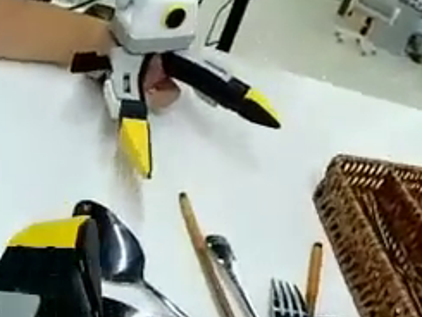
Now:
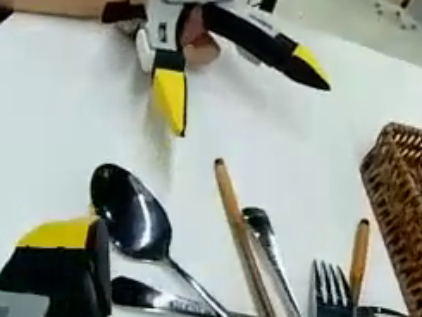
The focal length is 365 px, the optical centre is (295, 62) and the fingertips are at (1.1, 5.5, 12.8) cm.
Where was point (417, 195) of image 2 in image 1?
[363, 218]
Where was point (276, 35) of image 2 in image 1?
[230, 79]
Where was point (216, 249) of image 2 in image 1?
[184, 272]
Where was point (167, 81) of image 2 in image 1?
[133, 129]
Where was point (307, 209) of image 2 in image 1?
[264, 235]
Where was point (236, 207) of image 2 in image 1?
[200, 236]
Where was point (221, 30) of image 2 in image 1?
[179, 75]
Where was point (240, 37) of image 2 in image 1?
[197, 81]
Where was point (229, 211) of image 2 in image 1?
[194, 238]
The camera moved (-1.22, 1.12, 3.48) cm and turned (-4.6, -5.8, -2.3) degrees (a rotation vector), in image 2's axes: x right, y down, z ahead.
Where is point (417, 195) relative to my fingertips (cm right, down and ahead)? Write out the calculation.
Match in image 1: (363, 218)
Lens distortion: too large to triangulate
Depth by eye: about 25.9 cm
Right of the camera: about 9.5 cm
Down from the camera: about 10.4 cm
Offset = (right, down, depth) - fingertips = (9.5, 10.4, 25.9) - (1.1, 5.5, 12.8) = (8.4, 4.9, 13.1) cm
Between the fingers? no
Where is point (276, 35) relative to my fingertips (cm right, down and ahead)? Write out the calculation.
Match in image 1: (230, 79)
Lens distortion: small
With the camera's turn undone = (230, 79) rotated by (4.6, 5.8, 2.3) degrees = (268, 48)
Disparity in y = 48 - 35 = 13 px
Pixels from centre = 48 - 62 = -14 px
Depth = (focal length * move down - pixels from centre * move ahead) / disparity = (365 * 1.12 - (-14) * 3.48) / 13 = (408.8 - (-48.72)) / 13 = 457.52 / 13 = 35.2 cm
Right of the camera = (x - centre x) * depth / focal length = (276 - 295) * 35.2 / 365 = -1.8 cm
Down from the camera = (y - centre y) * depth / focal length = (35 - 62) * 35.2 / 365 = -2.6 cm
Offset = (right, down, depth) - fingertips = (-1.8, -2.6, 35.2) - (1.1, 5.5, 12.8) = (-2.9, -8.1, 22.4) cm
Between the fingers? no
